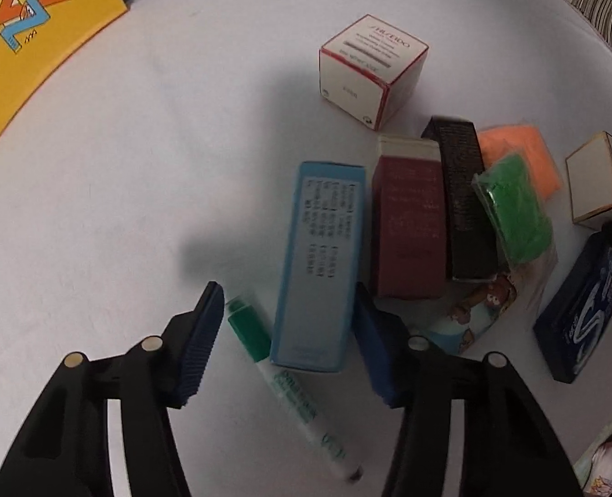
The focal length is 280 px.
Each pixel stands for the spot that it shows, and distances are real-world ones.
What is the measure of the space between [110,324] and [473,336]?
0.20 meters

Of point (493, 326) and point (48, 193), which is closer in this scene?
point (493, 326)

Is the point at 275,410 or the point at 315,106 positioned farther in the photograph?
the point at 315,106

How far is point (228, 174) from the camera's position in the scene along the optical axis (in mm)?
145

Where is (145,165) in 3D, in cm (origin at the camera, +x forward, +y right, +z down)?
(15.0, -10.0, -5.1)

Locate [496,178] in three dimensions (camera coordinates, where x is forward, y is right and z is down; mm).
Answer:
(95, 81, -27)

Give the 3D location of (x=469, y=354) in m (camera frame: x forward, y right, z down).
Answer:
(0.124, 0.088, 0.058)

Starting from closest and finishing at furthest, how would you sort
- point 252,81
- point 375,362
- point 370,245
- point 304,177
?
point 375,362, point 304,177, point 370,245, point 252,81

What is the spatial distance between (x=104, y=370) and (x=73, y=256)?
13.1 centimetres

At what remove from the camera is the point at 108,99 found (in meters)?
0.16

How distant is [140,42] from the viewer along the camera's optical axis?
0.17 m

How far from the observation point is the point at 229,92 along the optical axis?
154mm

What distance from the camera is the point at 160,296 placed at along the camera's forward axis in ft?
0.45

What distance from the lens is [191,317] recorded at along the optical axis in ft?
0.29

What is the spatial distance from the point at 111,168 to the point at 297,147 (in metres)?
0.13

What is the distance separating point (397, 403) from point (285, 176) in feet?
0.39

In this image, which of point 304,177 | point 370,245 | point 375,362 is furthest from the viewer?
point 370,245

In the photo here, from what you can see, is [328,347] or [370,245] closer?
[328,347]

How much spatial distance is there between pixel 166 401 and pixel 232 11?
0.872 feet

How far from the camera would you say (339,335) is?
0.335 ft

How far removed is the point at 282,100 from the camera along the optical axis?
0.15 meters

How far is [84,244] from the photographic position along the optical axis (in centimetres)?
14.5

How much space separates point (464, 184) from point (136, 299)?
18.0cm
